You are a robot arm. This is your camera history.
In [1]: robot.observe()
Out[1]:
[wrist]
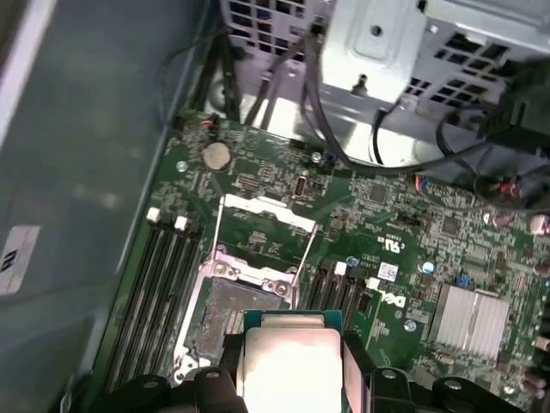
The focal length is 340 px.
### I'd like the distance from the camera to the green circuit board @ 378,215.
I'd estimate 25.3 centimetres.

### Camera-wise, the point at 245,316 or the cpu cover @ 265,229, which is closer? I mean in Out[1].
Closer: the point at 245,316

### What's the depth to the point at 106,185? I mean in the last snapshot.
That's 19.6 centimetres.

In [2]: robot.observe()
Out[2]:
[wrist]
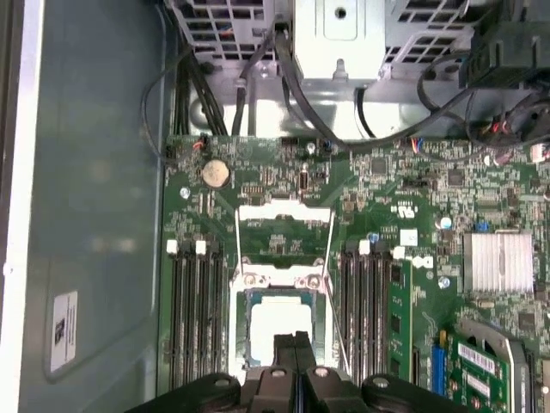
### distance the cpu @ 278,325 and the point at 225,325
3.9 centimetres

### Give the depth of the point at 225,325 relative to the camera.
Estimated at 25.0 centimetres.

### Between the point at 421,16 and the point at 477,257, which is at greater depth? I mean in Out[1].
Probably the point at 477,257.

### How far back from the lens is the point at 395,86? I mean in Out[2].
The point at 395,86 sits about 27.7 centimetres away.

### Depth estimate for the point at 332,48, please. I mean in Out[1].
I'd estimate 17.8 centimetres.

